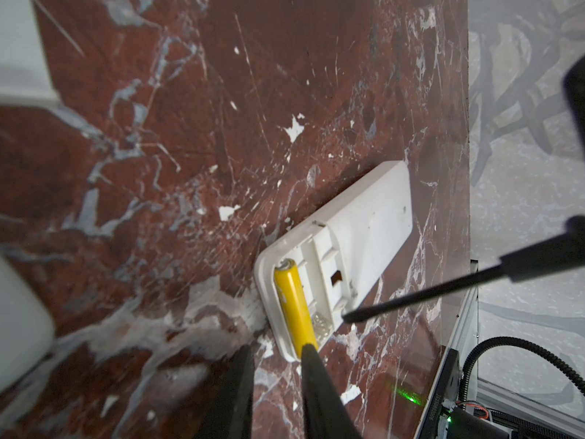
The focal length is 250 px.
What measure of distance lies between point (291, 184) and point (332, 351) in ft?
0.315

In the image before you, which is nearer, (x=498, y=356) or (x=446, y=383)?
(x=446, y=383)

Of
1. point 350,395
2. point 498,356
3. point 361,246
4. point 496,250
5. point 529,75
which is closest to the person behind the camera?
point 361,246

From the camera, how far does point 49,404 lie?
0.182 ft

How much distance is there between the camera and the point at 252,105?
9.5 centimetres

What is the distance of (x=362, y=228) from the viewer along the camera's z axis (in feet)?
0.412

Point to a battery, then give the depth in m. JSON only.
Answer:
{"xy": [294, 300], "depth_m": 0.093}

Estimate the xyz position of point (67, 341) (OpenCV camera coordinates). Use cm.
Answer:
(-5.5, 2.8, 5.7)

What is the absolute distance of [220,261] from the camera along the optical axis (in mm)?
88

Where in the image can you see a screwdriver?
[422,295]

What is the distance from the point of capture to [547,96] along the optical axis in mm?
380

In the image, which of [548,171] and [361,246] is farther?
[548,171]

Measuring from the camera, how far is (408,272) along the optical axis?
0.234 metres

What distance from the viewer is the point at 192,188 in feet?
0.258

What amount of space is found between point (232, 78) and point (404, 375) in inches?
10.66

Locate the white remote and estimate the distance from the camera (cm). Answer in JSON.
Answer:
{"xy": [373, 217], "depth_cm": 13.3}

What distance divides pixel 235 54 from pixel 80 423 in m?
0.114

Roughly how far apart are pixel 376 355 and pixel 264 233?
0.146 m

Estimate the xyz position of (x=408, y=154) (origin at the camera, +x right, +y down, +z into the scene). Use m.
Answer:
(0.099, -0.053, 0.218)

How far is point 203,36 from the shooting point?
0.260 feet

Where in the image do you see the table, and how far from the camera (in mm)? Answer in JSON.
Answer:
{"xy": [156, 113], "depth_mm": 70}
